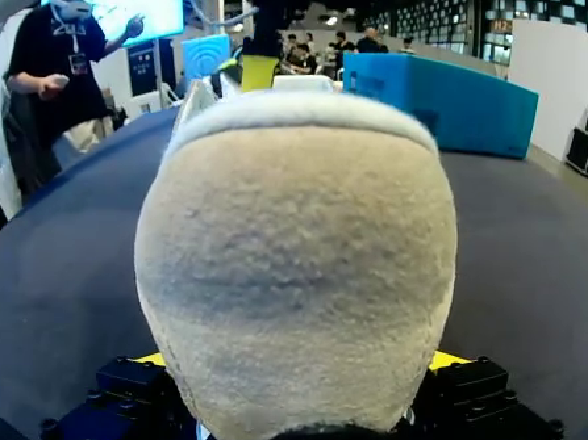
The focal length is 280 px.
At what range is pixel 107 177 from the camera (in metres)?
0.344

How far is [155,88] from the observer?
13.267ft

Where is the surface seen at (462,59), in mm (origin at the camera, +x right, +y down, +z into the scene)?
(3455, -3500, 4325)

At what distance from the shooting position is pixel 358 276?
4.9 cm

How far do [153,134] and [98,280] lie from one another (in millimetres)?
452

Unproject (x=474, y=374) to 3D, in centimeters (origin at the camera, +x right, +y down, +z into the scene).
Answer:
(5.2, 4.3, 5.8)

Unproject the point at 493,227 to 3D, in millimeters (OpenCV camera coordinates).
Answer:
(186, 3, 210)

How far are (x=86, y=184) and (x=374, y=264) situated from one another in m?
0.443

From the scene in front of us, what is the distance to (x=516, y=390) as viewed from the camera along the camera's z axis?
0.088 m

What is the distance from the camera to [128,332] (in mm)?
132

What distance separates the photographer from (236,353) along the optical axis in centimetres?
5.1

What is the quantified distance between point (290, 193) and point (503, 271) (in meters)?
0.200

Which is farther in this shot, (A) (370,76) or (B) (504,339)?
(A) (370,76)

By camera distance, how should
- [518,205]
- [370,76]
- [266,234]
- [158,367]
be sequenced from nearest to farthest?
[266,234]
[158,367]
[518,205]
[370,76]

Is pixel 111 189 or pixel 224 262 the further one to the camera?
pixel 111 189

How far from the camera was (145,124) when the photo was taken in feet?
2.166

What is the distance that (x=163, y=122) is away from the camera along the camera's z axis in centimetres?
62.4

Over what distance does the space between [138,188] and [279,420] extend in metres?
0.319

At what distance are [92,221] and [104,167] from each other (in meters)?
0.204

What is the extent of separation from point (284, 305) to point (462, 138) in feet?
1.466

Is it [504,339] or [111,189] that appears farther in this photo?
[111,189]

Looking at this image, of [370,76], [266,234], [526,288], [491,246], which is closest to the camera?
[266,234]

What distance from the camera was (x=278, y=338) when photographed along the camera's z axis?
50 millimetres
